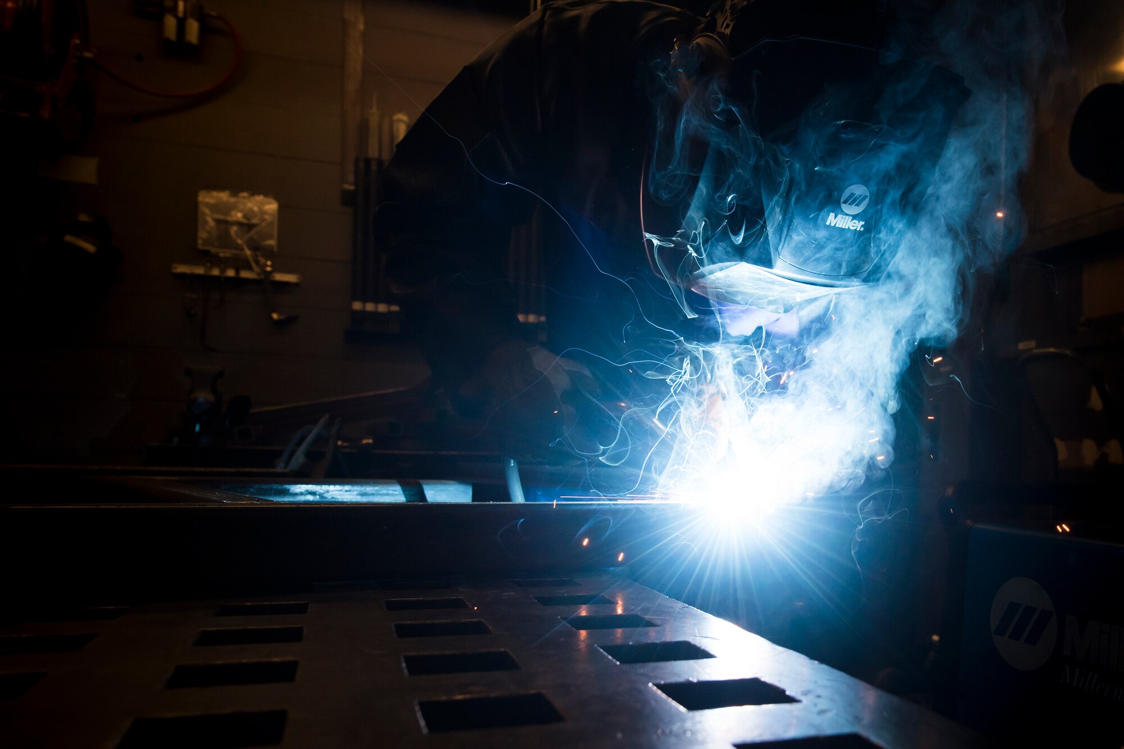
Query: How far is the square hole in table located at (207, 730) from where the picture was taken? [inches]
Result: 16.4 inches or so.
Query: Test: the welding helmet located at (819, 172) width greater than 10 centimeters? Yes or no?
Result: yes
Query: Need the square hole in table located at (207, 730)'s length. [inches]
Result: I'd put the square hole in table located at (207, 730) at 3.3 inches.
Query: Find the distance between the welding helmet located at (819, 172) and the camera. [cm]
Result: That's 83.4 centimeters.
